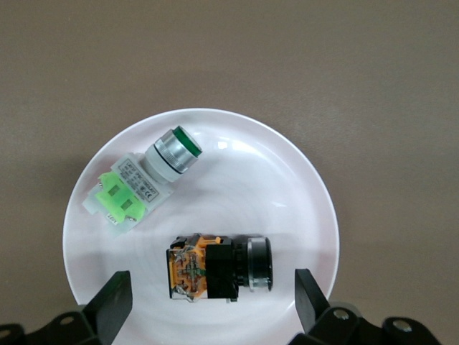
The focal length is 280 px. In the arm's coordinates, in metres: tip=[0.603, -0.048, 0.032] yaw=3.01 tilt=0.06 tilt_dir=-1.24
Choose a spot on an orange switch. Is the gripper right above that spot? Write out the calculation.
Orange switch: pixel (219, 267)
Where the gripper would land: (214, 268)
Error right in the image ≈ 0.003 m
Error up in the image ≈ 0.000 m
Image right, in the arm's axes = (cos(yaw), sin(yaw)) = (cos(3.01), sin(3.01)) = (-0.991, 0.131)
Image up, in the arm's axes = (-sin(yaw), cos(yaw)) = (-0.131, -0.991)
Move = error right × image right + error up × image up = 0.003 × (-0.991, 0.131) + 0.000 × (-0.131, -0.991) = (-0.003, 0.000) m
New position = tip + move = (0.603, -0.048) + (-0.003, 0.000) = (0.600, -0.048) m
Length of the move = √((-0.003)² + 0.000²) = 0.003 m
Lined up (within 0.02 m)? 0.003 < 0.02, so yes
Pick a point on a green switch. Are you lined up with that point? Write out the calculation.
Green switch: pixel (140, 183)
Where the gripper would land: (214, 268)
Error right in the image ≈ -0.044 m
Error up in the image ≈ 0.054 m
Image right, in the arm's axes = (cos(yaw), sin(yaw)) = (cos(3.01), sin(3.01)) = (-0.991, 0.131)
Image up, in the arm's axes = (-sin(yaw), cos(yaw)) = (-0.131, -0.991)
Move = error right × image right + error up × image up = -0.044 × (-0.991, 0.131) + 0.054 × (-0.131, -0.991) = (0.037, -0.059) m
New position = tip + move = (0.603, -0.048) + (0.037, -0.059) = (0.640, -0.107) m
Length of the move = √(0.037² + (-0.059)²) = 0.070 m
Lined up (within 0.02 m)? 0.070 ≥ 0.02, so no
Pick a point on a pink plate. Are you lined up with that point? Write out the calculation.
Pink plate: pixel (301, 194)
Where the gripper would land: (214, 268)
Error right in the image ≈ 0.060 m
Error up in the image ≈ 0.042 m
Image right, in the arm's axes = (cos(yaw), sin(yaw)) = (cos(3.01), sin(3.01)) = (-0.991, 0.131)
Image up, in the arm's axes = (-sin(yaw), cos(yaw)) = (-0.131, -0.991)
Move = error right × image right + error up × image up = 0.060 × (-0.991, 0.131) + 0.042 × (-0.131, -0.991) = (-0.065, -0.034) m
New position = tip + move = (0.603, -0.048) + (-0.065, -0.034) = (0.538, -0.082) m
Length of the move = √((-0.065)² + (-0.034)²) = 0.073 m
Lined up (within 0.02 m)? 0.073 ≥ 0.02, so no
